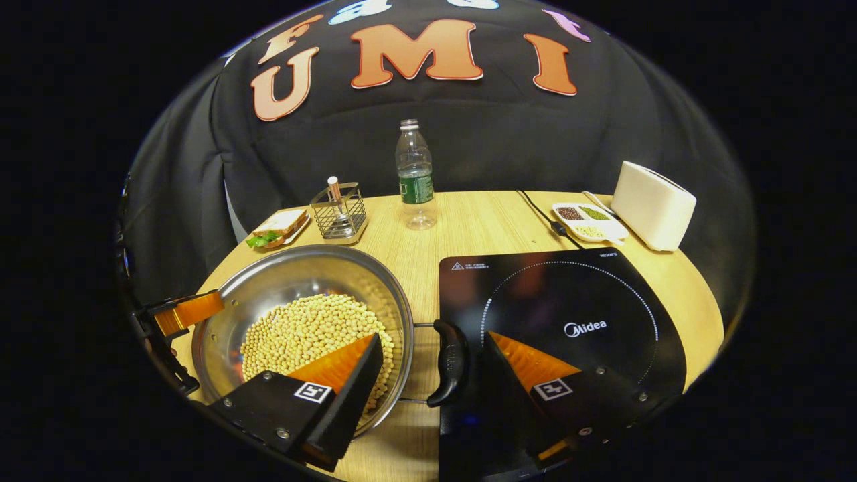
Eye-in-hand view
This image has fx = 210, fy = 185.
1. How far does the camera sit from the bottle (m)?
0.342
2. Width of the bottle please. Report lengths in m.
0.063
